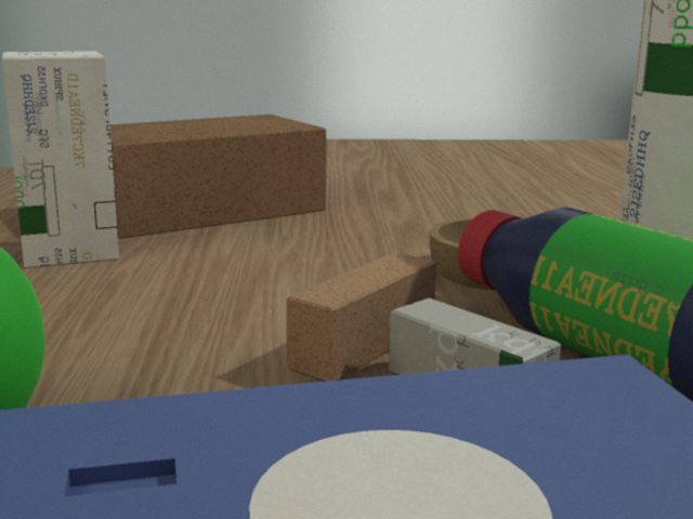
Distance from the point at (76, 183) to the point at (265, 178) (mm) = 115 mm
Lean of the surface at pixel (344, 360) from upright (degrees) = 0°
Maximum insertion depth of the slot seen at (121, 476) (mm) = 4 mm
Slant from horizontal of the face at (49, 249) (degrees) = 90°
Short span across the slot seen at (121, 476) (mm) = 9 mm
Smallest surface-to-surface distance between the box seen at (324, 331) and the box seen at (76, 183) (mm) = 139 mm
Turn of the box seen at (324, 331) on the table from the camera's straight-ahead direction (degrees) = 35°
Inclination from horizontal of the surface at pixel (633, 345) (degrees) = 79°
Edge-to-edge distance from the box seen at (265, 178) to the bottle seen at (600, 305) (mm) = 163 mm
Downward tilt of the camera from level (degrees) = 17°
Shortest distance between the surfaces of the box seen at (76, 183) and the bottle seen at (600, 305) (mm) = 160 mm
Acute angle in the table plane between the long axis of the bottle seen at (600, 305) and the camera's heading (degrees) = 33°
